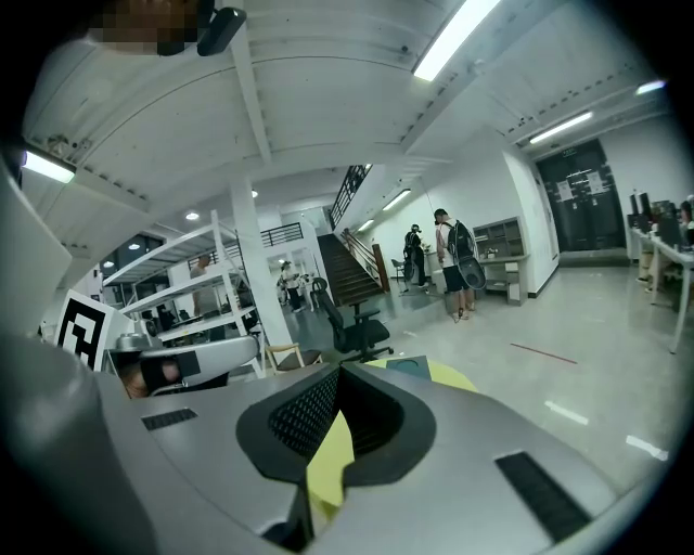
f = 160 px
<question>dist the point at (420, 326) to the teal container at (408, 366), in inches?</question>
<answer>76.9 in</answer>
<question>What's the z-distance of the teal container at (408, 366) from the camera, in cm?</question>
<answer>49.1 cm</answer>
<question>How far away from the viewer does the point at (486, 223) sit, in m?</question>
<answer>2.145 m</answer>
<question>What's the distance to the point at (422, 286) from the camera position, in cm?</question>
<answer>332.8 cm</answer>
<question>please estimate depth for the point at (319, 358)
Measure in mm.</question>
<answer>1483 mm</answer>
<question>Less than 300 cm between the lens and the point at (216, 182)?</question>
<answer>yes</answer>
